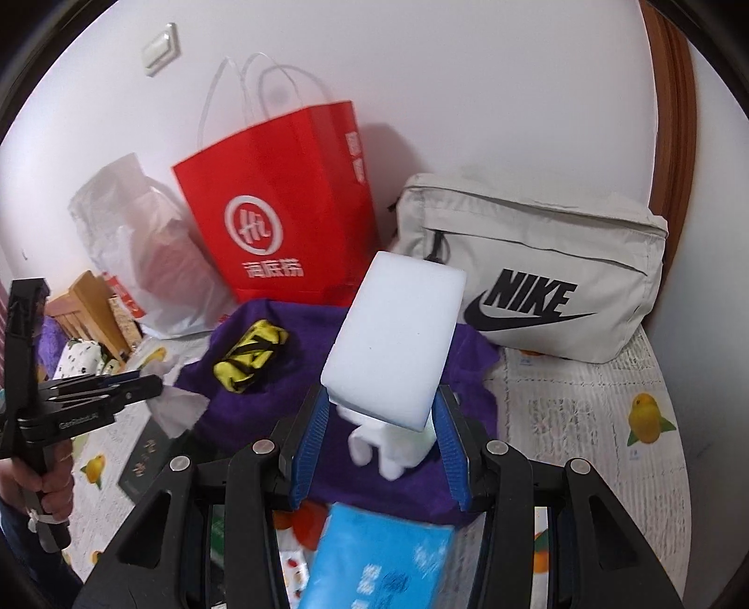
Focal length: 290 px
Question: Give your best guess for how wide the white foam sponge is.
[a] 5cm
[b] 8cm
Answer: a

